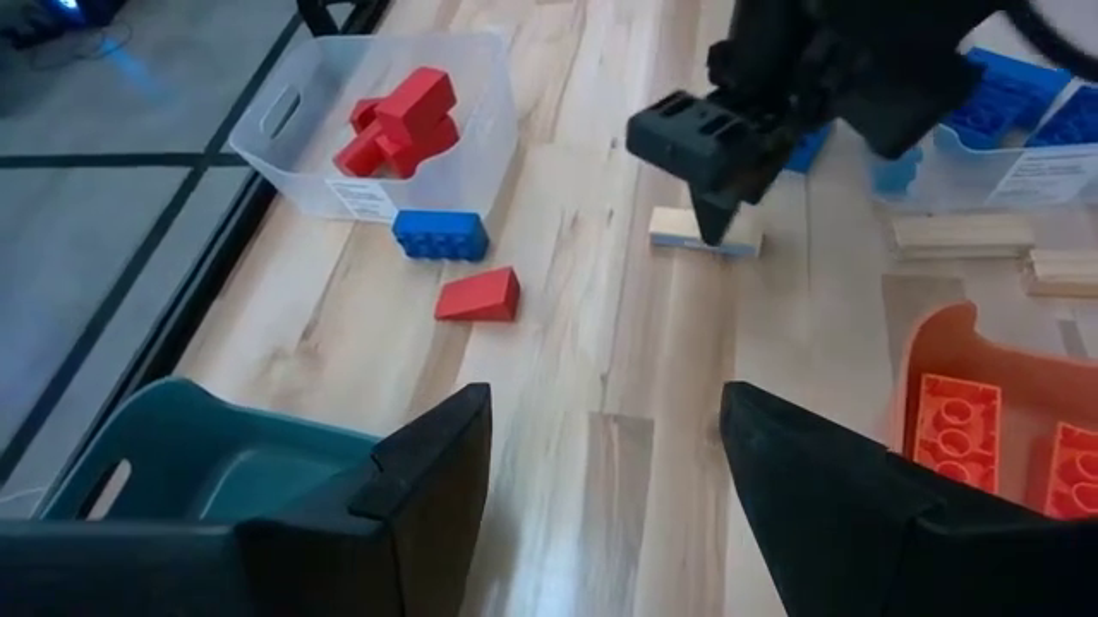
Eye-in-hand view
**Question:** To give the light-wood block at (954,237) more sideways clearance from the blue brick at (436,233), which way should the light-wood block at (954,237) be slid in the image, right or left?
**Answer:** right

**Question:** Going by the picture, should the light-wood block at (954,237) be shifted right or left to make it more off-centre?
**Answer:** right

